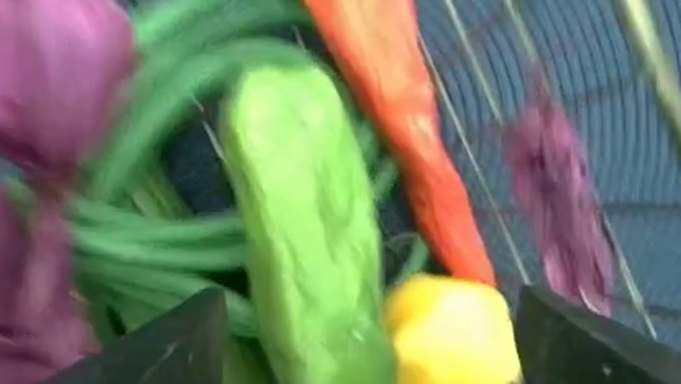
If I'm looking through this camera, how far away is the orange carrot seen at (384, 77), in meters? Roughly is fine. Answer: 0.18 meters.
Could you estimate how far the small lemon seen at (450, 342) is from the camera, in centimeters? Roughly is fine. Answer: 17 centimeters.
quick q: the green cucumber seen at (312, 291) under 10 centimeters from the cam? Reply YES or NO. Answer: NO.
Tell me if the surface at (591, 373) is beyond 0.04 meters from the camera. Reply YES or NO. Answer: YES.
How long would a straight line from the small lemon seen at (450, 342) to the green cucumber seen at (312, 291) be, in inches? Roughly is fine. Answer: 2 inches.
